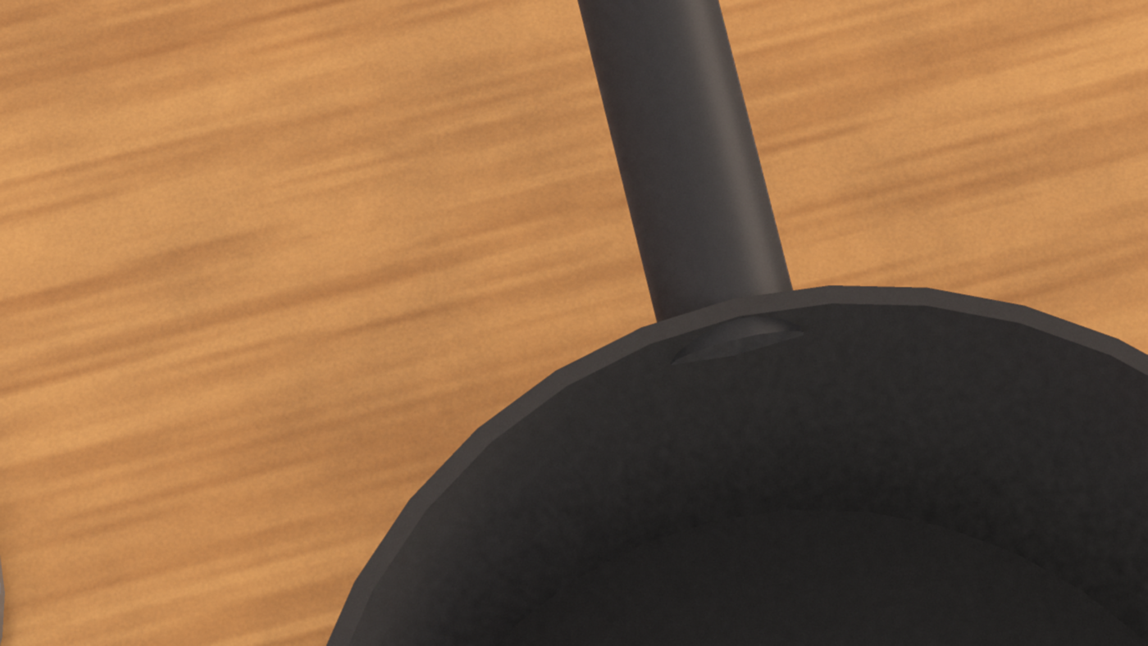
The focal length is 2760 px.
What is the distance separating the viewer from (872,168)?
0.532 metres

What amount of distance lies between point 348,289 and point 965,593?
5.06 inches

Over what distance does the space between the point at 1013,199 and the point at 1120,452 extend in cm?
10.0

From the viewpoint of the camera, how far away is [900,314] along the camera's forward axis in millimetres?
421

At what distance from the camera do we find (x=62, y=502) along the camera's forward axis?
0.506 metres

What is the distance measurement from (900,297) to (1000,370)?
26 millimetres

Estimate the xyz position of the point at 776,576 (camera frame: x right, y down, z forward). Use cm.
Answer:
(3.7, 4.6, 49.6)

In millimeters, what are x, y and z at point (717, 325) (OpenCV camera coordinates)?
(22, 0, 418)

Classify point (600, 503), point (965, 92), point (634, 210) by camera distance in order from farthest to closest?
point (965, 92) → point (600, 503) → point (634, 210)

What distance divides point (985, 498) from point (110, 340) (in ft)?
0.543

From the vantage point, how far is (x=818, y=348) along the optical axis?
43.3cm

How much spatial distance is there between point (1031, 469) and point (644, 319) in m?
0.089

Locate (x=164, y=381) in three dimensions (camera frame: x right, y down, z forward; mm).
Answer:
(-77, 11, 515)

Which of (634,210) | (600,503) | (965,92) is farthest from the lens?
(965,92)

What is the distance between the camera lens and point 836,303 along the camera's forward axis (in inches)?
16.46

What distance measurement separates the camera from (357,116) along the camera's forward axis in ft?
1.759

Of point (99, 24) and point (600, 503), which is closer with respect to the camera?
point (600, 503)

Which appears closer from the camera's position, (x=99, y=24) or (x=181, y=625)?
(x=181, y=625)

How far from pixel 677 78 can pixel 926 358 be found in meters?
0.060

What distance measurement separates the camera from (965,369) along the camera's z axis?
0.436 metres

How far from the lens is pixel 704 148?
0.423 m

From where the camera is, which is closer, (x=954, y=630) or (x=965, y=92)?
(x=954, y=630)

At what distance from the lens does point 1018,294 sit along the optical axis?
52.2 cm
